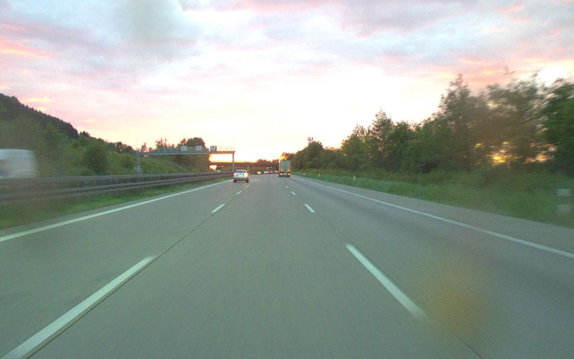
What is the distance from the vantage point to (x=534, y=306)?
7392 millimetres

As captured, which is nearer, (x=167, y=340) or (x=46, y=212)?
(x=167, y=340)

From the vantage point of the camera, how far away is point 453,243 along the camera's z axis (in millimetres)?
13838

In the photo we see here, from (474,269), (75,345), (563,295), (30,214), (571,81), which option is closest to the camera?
(75,345)

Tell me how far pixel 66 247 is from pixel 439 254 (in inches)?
282

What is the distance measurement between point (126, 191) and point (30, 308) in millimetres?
27656

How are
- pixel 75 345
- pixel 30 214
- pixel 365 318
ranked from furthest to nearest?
1. pixel 30 214
2. pixel 365 318
3. pixel 75 345

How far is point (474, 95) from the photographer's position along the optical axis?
5371cm

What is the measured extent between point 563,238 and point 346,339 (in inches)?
425

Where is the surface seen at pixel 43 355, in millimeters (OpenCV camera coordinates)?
(-2022, 1391, 5364)

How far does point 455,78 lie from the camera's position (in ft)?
188

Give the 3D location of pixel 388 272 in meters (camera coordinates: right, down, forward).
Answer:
(1.54, 1.35, 9.78)

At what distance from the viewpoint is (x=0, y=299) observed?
7.56 m

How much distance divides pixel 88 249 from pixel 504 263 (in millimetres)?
7557

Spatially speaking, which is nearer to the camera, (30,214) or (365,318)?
(365,318)

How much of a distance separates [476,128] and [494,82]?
11.6ft

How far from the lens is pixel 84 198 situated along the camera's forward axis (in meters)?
26.3

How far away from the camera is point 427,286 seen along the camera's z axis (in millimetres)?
8594

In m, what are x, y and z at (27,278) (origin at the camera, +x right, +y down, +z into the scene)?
(-3.69, 1.34, 9.15)

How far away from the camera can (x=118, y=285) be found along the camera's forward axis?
8.58 meters

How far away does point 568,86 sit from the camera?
4007 centimetres

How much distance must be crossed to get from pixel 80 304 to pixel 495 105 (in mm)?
43405
